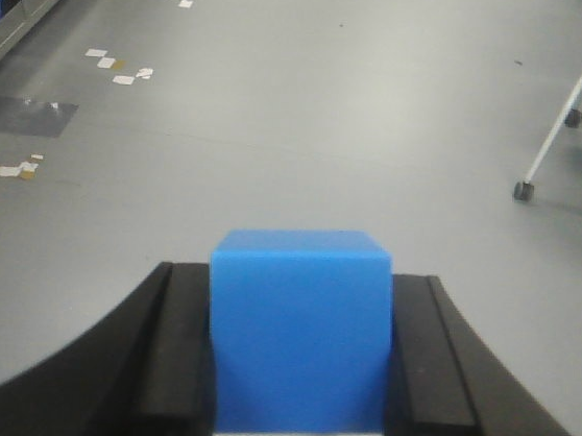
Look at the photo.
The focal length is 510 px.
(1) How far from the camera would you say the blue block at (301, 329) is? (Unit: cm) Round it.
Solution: 12 cm
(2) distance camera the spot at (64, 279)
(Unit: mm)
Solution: 1233 mm
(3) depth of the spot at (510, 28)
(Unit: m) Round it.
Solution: 2.32 m
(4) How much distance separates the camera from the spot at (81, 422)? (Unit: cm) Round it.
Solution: 7 cm
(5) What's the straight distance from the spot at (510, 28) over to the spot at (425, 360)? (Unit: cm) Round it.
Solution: 256 cm
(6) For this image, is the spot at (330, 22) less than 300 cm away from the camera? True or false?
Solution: true
